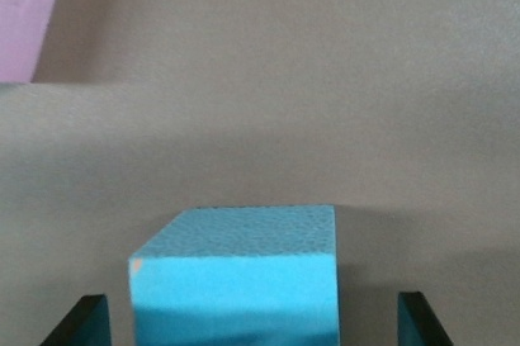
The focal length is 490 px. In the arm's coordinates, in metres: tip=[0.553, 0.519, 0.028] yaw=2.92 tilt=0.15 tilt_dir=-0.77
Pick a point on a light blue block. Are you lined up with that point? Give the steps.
Light blue block: pixel (235, 309)
Where the gripper would land: (254, 299)
Error right in the image ~ 0.002 m
Error up in the image ~ 0.013 m (measured parallel to the ground, though from here the point appears below the landing spot)
Image right, in the arm's axes = (cos(yaw), sin(yaw)) = (cos(2.92), sin(2.92)) = (-0.976, 0.220)
Image up, in the arm's axes = (-sin(yaw), cos(yaw)) = (-0.220, -0.976)
Move = error right * image right + error up * image up = 0.002 * (-0.976, 0.220) + 0.013 * (-0.220, -0.976) = (-0.005, -0.012) m
Target = tip + move = (0.553, 0.519) + (-0.005, -0.012) = (0.548, 0.507) m
Length of the move = sqrt((-0.005)**2 + (-0.012)**2) = 0.013 m
Lined up (within 0.02 m)? 0.013 < 0.02, so yes
